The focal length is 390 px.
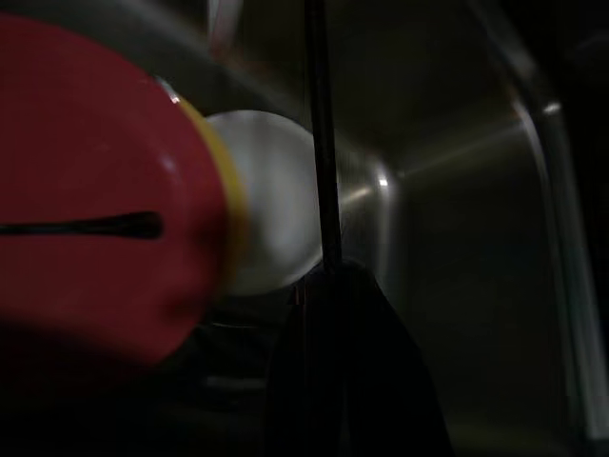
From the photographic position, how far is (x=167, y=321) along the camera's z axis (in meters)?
0.215

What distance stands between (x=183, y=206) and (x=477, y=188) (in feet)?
0.971

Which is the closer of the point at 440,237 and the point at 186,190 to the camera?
the point at 186,190

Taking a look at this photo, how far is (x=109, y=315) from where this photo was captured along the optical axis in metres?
0.204

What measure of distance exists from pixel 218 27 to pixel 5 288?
227 millimetres

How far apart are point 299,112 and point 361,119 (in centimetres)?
6.4

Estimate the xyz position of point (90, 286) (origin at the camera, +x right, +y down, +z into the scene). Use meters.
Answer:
(-0.114, 0.033, 0.204)

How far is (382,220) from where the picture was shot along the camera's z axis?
0.463m

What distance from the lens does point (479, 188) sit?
38.8 centimetres

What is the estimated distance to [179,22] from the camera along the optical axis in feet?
0.970

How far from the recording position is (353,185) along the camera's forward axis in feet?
1.480

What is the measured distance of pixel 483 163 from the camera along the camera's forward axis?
389 millimetres

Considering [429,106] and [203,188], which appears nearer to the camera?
[203,188]

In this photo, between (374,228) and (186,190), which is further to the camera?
(374,228)

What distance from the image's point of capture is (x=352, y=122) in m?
0.397

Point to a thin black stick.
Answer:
(322, 143)

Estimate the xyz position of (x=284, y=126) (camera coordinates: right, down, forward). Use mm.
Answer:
(-19, -95, 376)

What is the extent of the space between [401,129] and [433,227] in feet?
0.364
